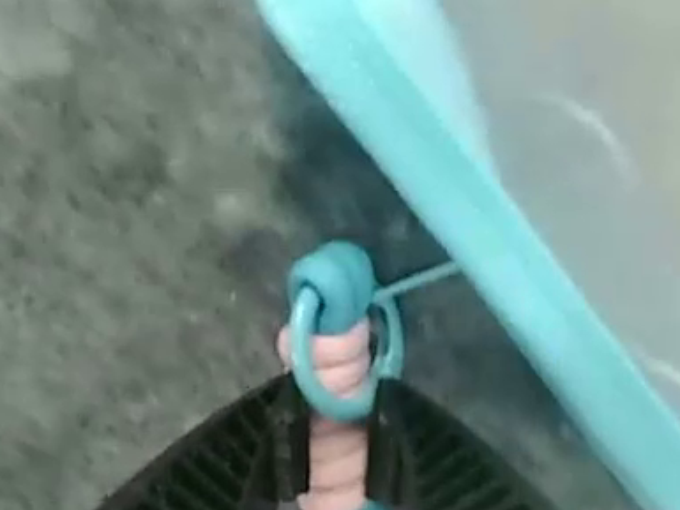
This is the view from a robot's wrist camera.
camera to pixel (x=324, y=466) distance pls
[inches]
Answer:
That's 4.8in.
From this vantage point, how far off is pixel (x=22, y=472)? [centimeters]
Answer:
Looks like 13.5cm.
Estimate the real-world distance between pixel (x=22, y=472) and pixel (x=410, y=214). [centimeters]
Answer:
It's about 7.8cm.
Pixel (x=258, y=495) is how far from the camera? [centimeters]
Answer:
Somewhere near 10.7cm.
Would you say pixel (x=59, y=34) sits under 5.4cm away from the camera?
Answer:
no
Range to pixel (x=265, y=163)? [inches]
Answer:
Approximately 4.6in.
